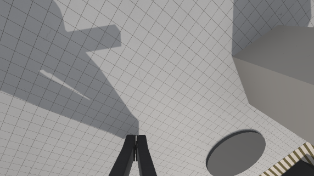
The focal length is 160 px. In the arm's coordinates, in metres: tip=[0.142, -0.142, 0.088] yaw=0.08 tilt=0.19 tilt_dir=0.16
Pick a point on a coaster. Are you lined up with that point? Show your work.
Coaster: at (235, 153)
Going straight down, the gripper lands at: (134, 134)
Error right in the picture ≈ 0.137 m
Error up in the picture ≈ -0.049 m
Picture right, in the arm's axes = (cos(yaw), sin(yaw)) = (cos(0.08), sin(0.08)) = (0.997, 0.080)
Picture up, in the arm's axes = (-sin(yaw), cos(yaw)) = (-0.080, 0.997)
Move = error right × picture right + error up × picture up = 0.137 × (0.997, 0.080) + (-0.049) × (-0.080, 0.997) = (0.141, -0.038) m
Target = tip + move = (0.142, -0.142) + (0.141, -0.038) = (0.283, -0.180) m
Distance to move = √(0.141² + (-0.038)²) = 0.146 m
Lined up (within 0.02 m)? 0.146 ≥ 0.02, so no
